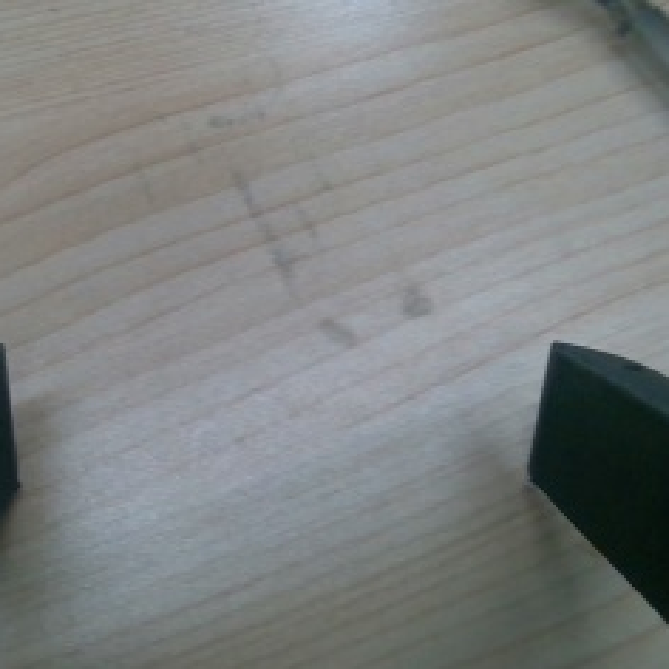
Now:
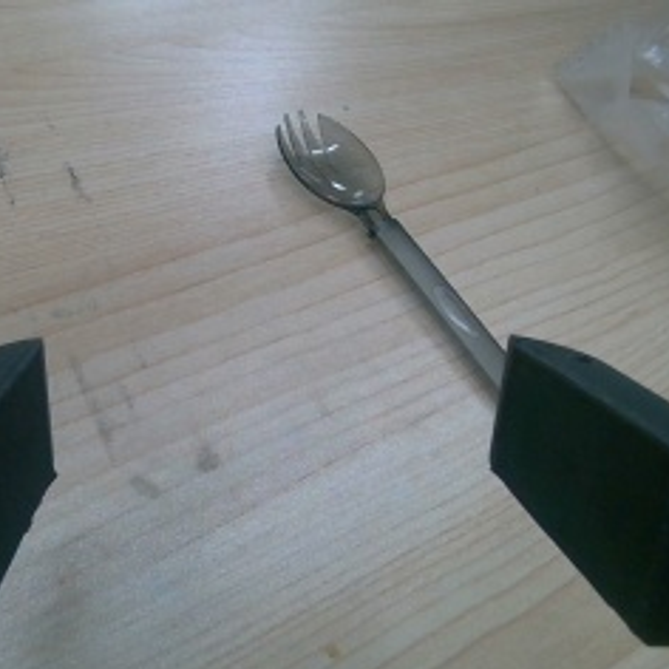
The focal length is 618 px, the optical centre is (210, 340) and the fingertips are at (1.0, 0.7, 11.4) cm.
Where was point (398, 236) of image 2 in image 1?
[660, 33]
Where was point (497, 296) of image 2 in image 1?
out of view
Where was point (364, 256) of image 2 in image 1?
[609, 61]
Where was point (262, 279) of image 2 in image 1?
[473, 87]
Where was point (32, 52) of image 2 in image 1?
out of view
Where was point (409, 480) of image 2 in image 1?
out of view
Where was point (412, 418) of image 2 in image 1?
out of view
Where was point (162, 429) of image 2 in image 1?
[356, 264]
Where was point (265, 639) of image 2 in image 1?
[503, 527]
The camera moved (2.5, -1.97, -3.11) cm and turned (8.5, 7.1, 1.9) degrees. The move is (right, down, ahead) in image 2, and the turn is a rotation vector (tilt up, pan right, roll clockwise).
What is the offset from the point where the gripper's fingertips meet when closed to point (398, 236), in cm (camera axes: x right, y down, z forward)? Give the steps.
Same point in image 1: (660, 33)
Lens distortion: small
With the camera's turn undone = (660, 33) rotated by (-8.5, -7.1, -1.9) degrees = (523, 146)
Disparity in x = 523 - 398 = 125 px
Pixels from centre = 523 - 210 = 313 px
Depth = (focal length * move right - pixels from centre * move ahead) / disparity = (618 * 2.5 - 313 * (-3.11)) / 125 = (1545 - (-973.43)) / 125 = 2518.43 / 125 = 20.1 cm
Right of the camera = (x - centre x) * depth / focal length = (398 - 210) * 20.1 / 618 = 6.1 cm
Down from the camera = (y - centre y) * depth / focal length = (236 - 340) * 20.1 / 618 = -3.4 cm
Offset = (right, down, depth) - fingertips = (6.1, -3.4, 20.1) - (1.0, 0.7, 11.4) = (5.1, -4.1, 8.7) cm
Would closing now pinch that exact spot? no
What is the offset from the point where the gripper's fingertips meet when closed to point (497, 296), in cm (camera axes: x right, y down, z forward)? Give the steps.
Same point in image 1: out of view, so can't triangulate
Depth by eye ~ 19.4 cm
Right of the camera = (x - centre x) * depth / focal length = (497 - 210) * 19.4 / 618 = 9.0 cm
Down from the camera = (y - centre y) * depth / focal length = (296 - 340) * 19.4 / 618 = -1.4 cm
Offset = (right, down, depth) - fingertips = (9.0, -1.4, 19.4) - (1.0, 0.7, 11.4) = (8.0, -2.1, 8.0) cm
Would closing now pinch that exact spot? no
